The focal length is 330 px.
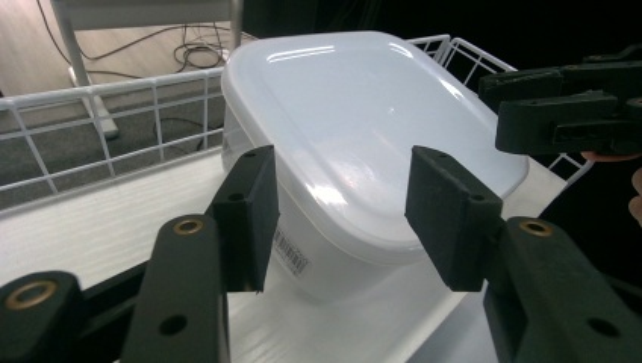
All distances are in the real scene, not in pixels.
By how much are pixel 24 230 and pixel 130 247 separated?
4.7 cm

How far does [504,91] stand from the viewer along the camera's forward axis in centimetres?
17.9

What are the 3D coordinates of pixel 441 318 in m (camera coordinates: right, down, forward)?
(0.057, 0.065, 0.154)

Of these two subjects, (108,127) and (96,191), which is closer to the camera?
(96,191)

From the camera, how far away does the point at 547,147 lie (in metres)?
0.146

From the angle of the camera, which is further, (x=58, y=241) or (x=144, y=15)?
(x=144, y=15)

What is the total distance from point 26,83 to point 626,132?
1.886 m

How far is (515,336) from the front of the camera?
64mm

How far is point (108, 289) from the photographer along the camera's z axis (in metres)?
0.066

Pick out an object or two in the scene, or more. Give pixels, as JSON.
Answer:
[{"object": "box", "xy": [356, 127]}]

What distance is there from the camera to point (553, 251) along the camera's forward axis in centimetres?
6.4

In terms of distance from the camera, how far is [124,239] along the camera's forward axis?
0.153 m

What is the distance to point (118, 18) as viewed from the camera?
1.302 m

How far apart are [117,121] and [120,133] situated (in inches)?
2.74

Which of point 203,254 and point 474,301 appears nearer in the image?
point 203,254

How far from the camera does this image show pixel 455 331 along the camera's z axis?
0.371 m

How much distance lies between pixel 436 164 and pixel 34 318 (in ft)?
0.298

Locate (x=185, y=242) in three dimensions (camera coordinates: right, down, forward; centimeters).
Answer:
(-2.7, 1.2, 6.6)
